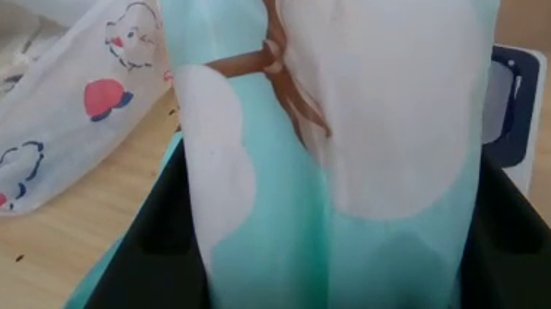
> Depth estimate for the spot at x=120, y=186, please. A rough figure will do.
approximately 291 mm
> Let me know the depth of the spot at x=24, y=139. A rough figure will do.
approximately 283 mm
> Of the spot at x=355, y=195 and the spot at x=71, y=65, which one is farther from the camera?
the spot at x=71, y=65
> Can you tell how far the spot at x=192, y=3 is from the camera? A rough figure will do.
approximately 79 mm
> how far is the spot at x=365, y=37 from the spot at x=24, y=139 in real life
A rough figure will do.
approximately 269 mm
